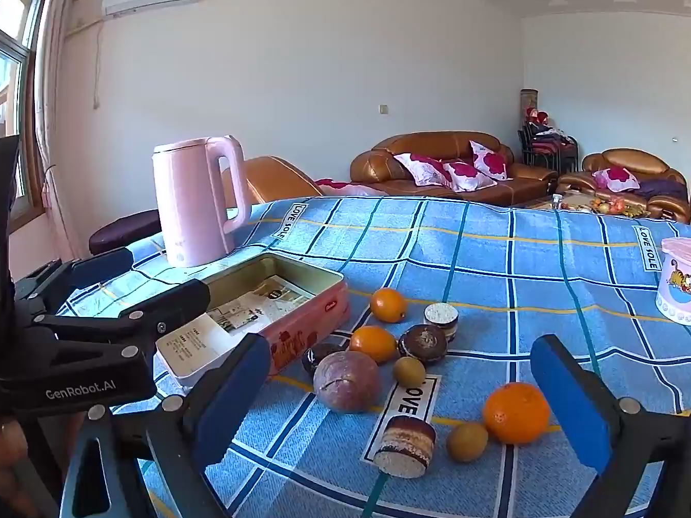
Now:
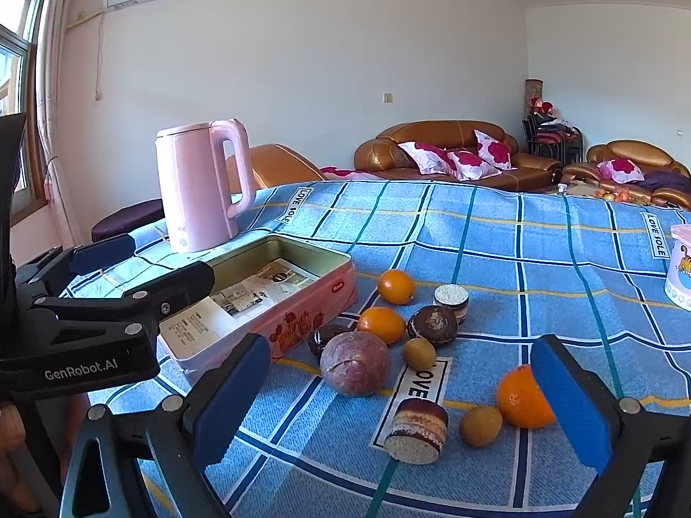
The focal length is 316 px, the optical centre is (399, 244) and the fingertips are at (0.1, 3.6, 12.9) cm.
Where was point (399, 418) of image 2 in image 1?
[388, 435]
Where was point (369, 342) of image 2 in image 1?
[359, 362]
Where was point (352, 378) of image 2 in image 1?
[343, 396]
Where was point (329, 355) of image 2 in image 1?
[321, 374]
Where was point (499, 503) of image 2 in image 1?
[484, 515]
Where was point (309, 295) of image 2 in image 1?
[303, 313]
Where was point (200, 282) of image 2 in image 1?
[195, 303]
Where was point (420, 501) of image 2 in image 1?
[409, 513]
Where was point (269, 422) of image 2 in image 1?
[264, 437]
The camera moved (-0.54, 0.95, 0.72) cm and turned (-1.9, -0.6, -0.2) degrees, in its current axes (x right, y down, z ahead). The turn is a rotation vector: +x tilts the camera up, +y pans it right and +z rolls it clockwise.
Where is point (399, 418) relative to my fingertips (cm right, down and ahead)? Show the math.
Same point in image 1: (388, 435)
Lens distortion: too large to triangulate
Depth ≈ 16.1 cm
Right of the camera ≈ 0.0 cm
Down from the camera ≈ 9.9 cm
Offset = (right, down, depth) - fingertips = (0.0, 9.9, 16.1) - (0.1, 3.6, 12.9) = (-0.1, 6.3, 3.2) cm
If I closed now, would that point be between the fingertips? no
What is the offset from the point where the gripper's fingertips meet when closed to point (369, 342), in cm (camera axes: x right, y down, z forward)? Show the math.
Same point in image 1: (359, 362)
Lens distortion: small
Without the rotation = (359, 362) rotated by (1.9, 0.6, 0.2) degrees = (362, 350)
Shift in y = 350 - 342 = 8 px, too small to triangulate
Depth ≈ 20.3 cm
Right of the camera ≈ -2.0 cm
Down from the camera ≈ 6.5 cm
Offset = (right, down, depth) - fingertips = (-2.0, 6.5, 20.3) - (0.1, 3.6, 12.9) = (-2.1, 2.9, 7.4) cm
If I closed now, would that point be between the fingertips? no
